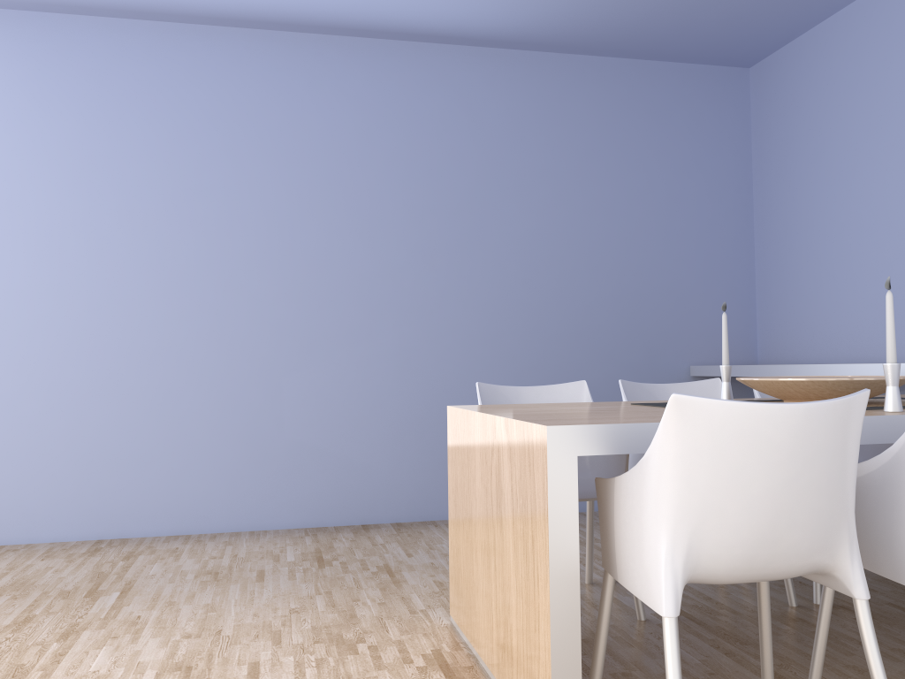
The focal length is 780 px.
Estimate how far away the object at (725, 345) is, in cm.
275.2
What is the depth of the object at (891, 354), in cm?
201.1
